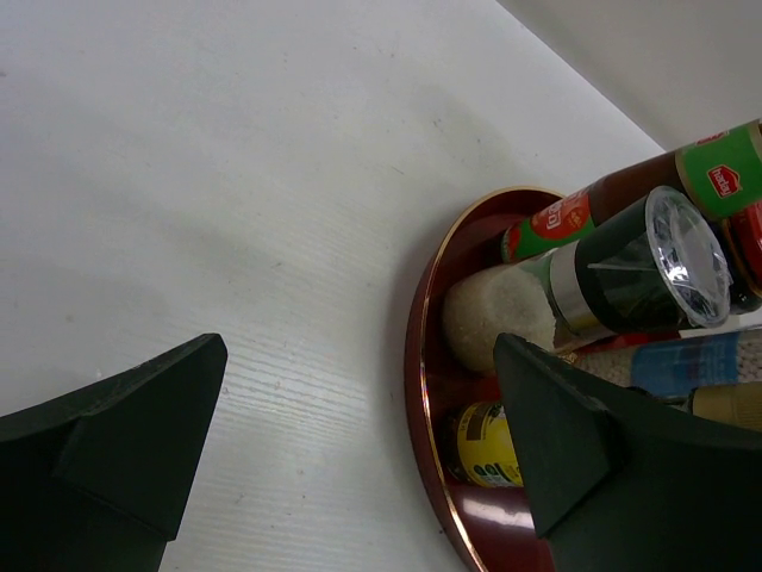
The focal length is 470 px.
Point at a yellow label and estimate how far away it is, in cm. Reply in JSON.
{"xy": [485, 446], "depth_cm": 22.6}
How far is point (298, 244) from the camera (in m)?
0.248
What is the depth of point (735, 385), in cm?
15.7
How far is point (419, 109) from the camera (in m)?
0.339
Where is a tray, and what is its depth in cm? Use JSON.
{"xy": [488, 524], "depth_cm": 25.6}
